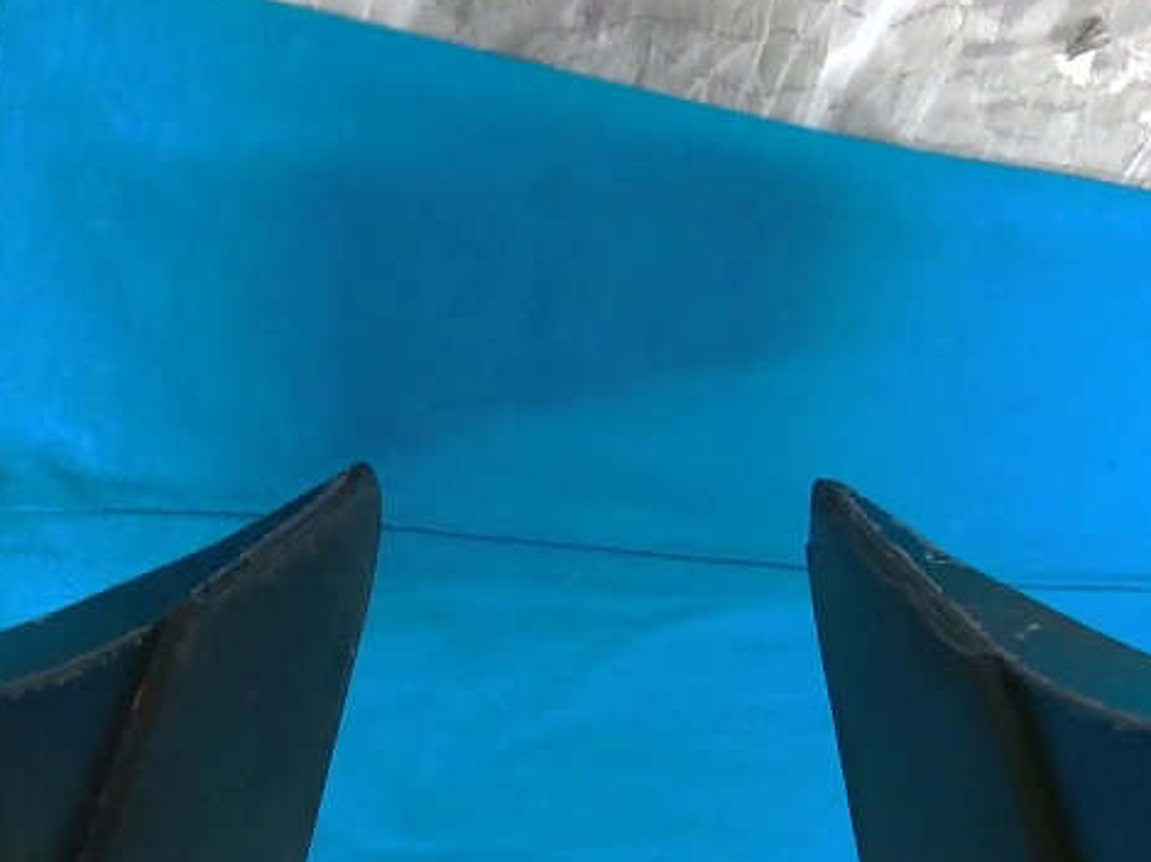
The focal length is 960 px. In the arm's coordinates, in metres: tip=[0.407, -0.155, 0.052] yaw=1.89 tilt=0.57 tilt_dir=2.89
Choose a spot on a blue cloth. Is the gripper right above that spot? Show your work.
Blue cloth: pixel (586, 280)
Going straight down, the gripper lands at: (534, 403)
Gap right in the picture ≈ 0.010 m
Gap up in the picture ≈ 0.023 m
Picture right, in the arm's axes = (cos(yaw), sin(yaw)) = (cos(1.89), sin(1.89)) = (-0.314, 0.949)
Picture up, in the arm's axes = (-sin(yaw), cos(yaw)) = (-0.949, -0.314)
Move = gap right × picture right + gap up × picture up = 0.010 × (-0.314, 0.949) + 0.023 × (-0.949, -0.314) = (-0.025, 0.002) m
Goal = tip + move = (0.407, -0.155) + (-0.025, 0.002) = (0.382, -0.153) m
Length of the move = √((-0.025)² + 0.002²) = 0.025 m
Lined up (within 0.02 m)? 0.025 ≥ 0.02, so no
